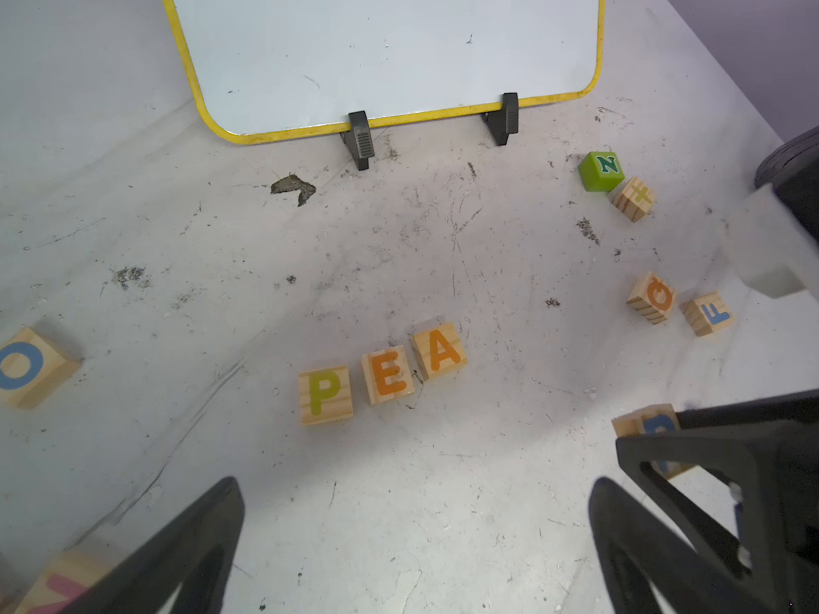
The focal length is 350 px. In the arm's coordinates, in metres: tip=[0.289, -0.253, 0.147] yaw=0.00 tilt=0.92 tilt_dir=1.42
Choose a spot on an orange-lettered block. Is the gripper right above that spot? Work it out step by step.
Orange-lettered block: pixel (436, 344)
Spot straight below the gripper: (380, 484)
Gap right in the image ≈ 0.033 m
Gap up in the image ≈ 0.081 m
Image right, in the arm's axes = (cos(yaw), sin(yaw)) = (cos(0.00), sin(0.00)) = (1.000, 0.000)
Image up, in the arm's axes = (-sin(yaw), cos(yaw)) = (0.000, 1.000)
Move = gap right × image right + gap up × image up = 0.033 × (1.000, 0.000) + 0.081 × (0.000, 1.000) = (0.033, 0.081) m
Target = tip + move = (0.289, -0.253) + (0.033, 0.081) = (0.322, -0.172) m
Length of the move = √(0.033² + 0.081²) = 0.087 m
Lined up (within 0.02 m)? 0.087 ≥ 0.02, so no
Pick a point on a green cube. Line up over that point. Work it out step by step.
Green cube: pixel (600, 171)
Spot straight below the gripper: (380, 484)
Gap right in the image ≈ 0.188 m
Gap up in the image ≈ 0.242 m
Image right, in the arm's axes = (cos(yaw), sin(yaw)) = (cos(0.00), sin(0.00)) = (1.000, 0.000)
Image up, in the arm's axes = (-sin(yaw), cos(yaw)) = (0.000, 1.000)
Move = gap right × image right + gap up × image up = 0.188 × (1.000, 0.000) + 0.242 × (0.000, 1.000) = (0.188, 0.242) m
Target = tip + move = (0.289, -0.253) + (0.188, 0.242) = (0.477, -0.011) m
Length of the move = √(0.188² + 0.242²) = 0.306 m
Already lined up (within 0.02 m)? 0.306 ≥ 0.02, so no
